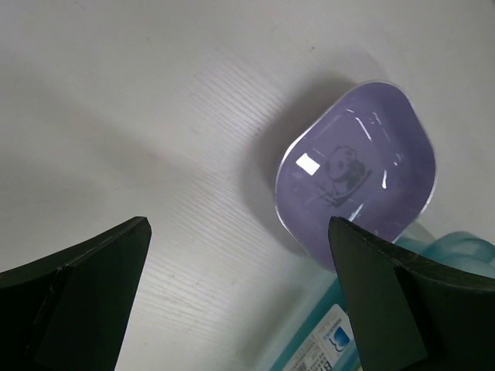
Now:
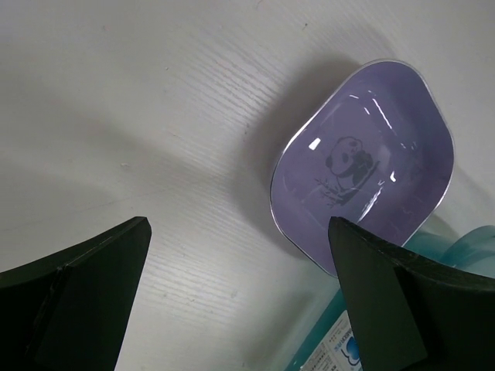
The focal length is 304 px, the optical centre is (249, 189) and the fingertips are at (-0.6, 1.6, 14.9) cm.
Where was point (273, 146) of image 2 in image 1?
[279, 148]
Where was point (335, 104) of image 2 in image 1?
[334, 116]
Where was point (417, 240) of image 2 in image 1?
[401, 243]
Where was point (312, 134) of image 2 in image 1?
[313, 140]
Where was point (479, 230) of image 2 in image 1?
[452, 234]
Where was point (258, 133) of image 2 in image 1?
[267, 136]
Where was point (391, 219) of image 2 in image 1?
[380, 222]
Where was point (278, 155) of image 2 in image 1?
[283, 157]
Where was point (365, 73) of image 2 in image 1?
[360, 90]
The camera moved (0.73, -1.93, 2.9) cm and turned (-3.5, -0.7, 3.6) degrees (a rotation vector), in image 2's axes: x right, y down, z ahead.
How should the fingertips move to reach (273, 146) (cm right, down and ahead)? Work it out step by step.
Same point in image 1: (279, 148)
Lens distortion: small
Corrected for the turn = (279, 148) rotated by (3.5, 0.7, -3.6) degrees = (280, 127)
Shift in y = 127 - 146 = -19 px
Pixels from centre = 127 - 189 = -62 px
Depth = (focal length * move down - pixels from centre * move ahead) / shift = (304 * (-1.93) - (-62) * 2.9) / (-19) = (-586.72 - (-179.8)) / (-19) = -406.92 / (-19) = 21.4 cm
Right of the camera = (x - centre x) * depth / focal length = (273 - 249) * 21.4 / 304 = 1.7 cm
Down from the camera = (y - centre y) * depth / focal length = (146 - 189) * 21.4 / 304 = -3.0 cm
Offset = (right, down, depth) - fingertips = (1.7, -3.0, 21.4) - (-0.6, 1.6, 14.9) = (2.3, -4.6, 6.5) cm
Is that point where the fingertips would close? no
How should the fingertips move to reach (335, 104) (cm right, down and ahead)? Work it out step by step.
Same point in image 1: (334, 116)
Lens distortion: small
Corrected for the turn = (334, 116) rotated by (3.5, 0.7, -3.6) degrees = (334, 90)
Shift in y = 90 - 104 = -14 px
Pixels from centre = 90 - 189 = -99 px
Depth = (focal length * move down - pixels from centre * move ahead) / shift = (304 * (-1.93) - (-99) * 2.9) / (-14) = (-586.72 - (-287.1)) / (-14) = -299.62 / (-14) = 21.4 cm
Right of the camera = (x - centre x) * depth / focal length = (335 - 249) * 21.4 / 304 = 6.1 cm
Down from the camera = (y - centre y) * depth / focal length = (104 - 189) * 21.4 / 304 = -6.0 cm
Offset = (right, down, depth) - fingertips = (6.1, -6.0, 21.4) - (-0.6, 1.6, 14.9) = (6.7, -7.6, 6.5) cm
Is that point where the fingertips would close? no
